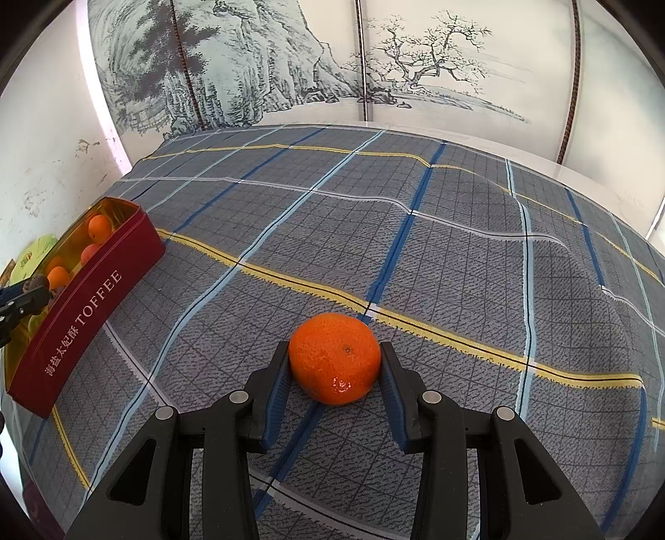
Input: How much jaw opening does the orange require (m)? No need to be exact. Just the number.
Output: 0.04
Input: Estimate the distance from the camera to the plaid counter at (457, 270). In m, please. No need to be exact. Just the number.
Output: 0.16
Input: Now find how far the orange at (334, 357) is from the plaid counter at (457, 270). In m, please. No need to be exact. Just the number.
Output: 0.11
